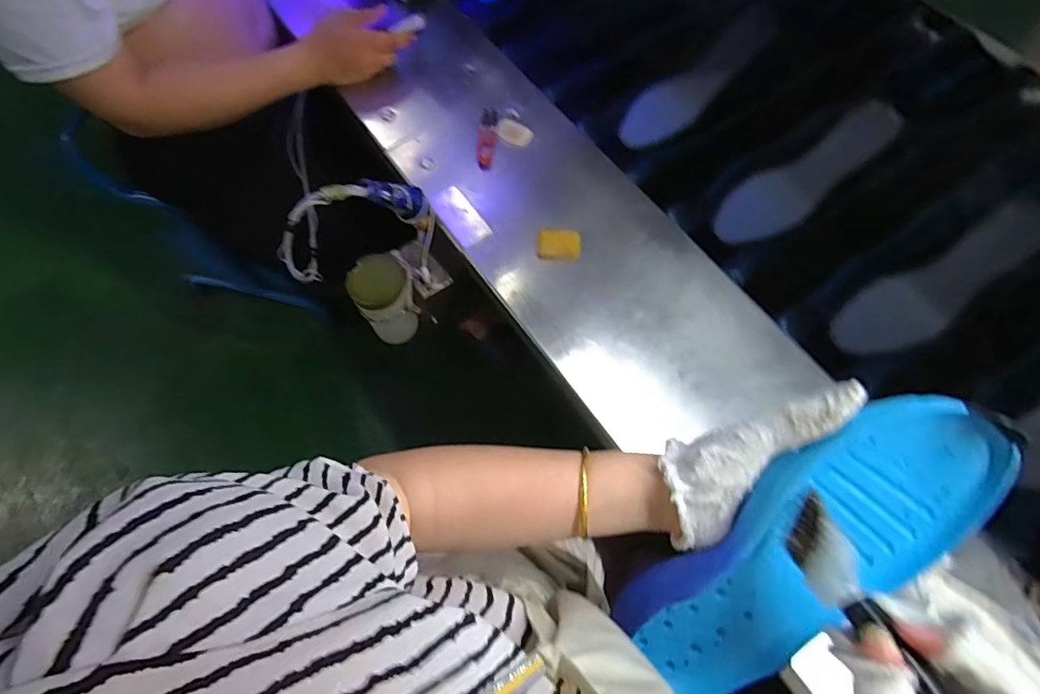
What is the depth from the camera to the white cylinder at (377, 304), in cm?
72.0
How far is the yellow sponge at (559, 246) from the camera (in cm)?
62.8
